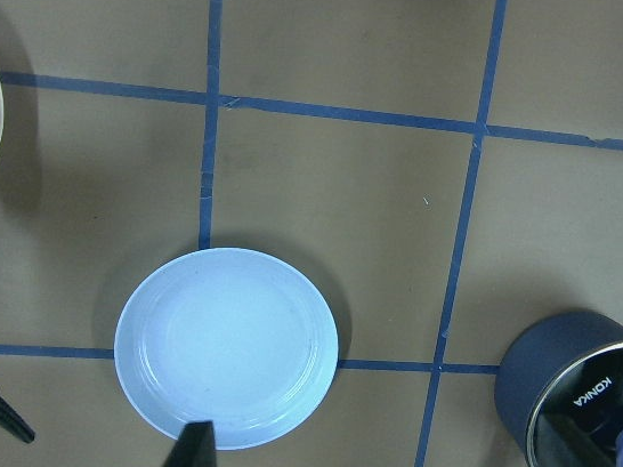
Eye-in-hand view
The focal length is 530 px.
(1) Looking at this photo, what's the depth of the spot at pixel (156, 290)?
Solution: Around 48.0 cm
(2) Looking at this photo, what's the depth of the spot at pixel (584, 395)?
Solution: Around 45.2 cm
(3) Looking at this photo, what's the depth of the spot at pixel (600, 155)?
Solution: Around 49.4 cm
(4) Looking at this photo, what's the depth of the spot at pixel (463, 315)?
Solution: Around 52.4 cm
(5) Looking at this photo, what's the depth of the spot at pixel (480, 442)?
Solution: Around 56.3 cm
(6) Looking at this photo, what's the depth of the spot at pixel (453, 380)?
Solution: Around 54.1 cm
